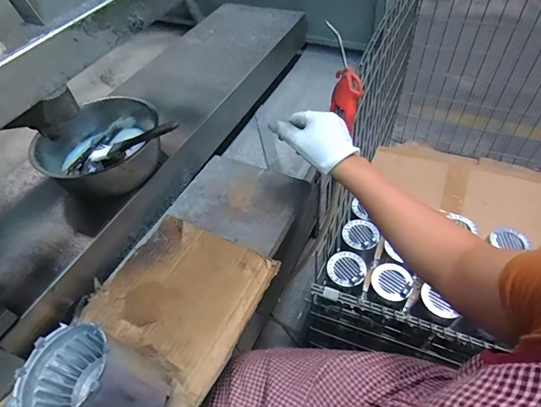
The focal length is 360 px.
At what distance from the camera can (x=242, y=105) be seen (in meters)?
0.783

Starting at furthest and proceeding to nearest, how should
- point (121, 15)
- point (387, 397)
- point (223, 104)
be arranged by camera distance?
point (223, 104), point (387, 397), point (121, 15)

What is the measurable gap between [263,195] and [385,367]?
0.318 m

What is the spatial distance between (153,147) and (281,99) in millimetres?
450

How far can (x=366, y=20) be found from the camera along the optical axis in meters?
0.948

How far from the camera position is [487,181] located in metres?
1.294

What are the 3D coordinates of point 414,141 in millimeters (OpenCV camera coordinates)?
(623, -267, 1551)

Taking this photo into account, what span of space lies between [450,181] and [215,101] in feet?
2.386

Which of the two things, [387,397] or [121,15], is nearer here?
[121,15]

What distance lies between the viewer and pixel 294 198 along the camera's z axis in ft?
1.987

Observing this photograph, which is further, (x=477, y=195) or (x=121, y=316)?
(x=477, y=195)

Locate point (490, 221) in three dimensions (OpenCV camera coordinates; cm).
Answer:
(85.9, 7.0, 140.4)

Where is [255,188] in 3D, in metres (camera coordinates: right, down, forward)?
(-0.027, -0.026, 0.625)

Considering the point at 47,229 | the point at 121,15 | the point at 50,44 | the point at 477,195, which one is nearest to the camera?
the point at 50,44

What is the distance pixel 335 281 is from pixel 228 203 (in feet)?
1.136

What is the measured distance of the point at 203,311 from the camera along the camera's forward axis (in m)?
0.476

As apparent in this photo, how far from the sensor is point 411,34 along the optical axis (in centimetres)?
119.0

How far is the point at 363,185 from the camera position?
19.27 inches

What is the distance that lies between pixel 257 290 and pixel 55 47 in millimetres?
353

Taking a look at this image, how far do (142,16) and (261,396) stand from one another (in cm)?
54.8

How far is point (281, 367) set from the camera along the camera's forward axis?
0.581 m

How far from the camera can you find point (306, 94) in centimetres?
89.2
